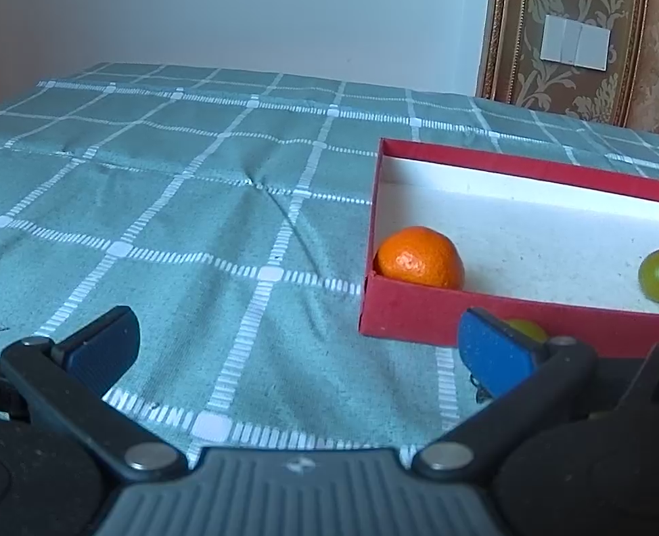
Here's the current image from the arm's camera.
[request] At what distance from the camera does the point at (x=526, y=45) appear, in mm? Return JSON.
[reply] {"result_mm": 825}
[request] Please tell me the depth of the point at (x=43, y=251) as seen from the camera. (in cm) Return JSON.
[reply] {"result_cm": 25.3}
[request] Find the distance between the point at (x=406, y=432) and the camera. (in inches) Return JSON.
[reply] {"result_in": 7.3}
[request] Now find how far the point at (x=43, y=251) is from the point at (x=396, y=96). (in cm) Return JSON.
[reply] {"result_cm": 49.2}
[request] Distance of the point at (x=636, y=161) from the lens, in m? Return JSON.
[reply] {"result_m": 0.518}
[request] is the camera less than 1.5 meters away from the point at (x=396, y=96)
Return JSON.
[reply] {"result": true}
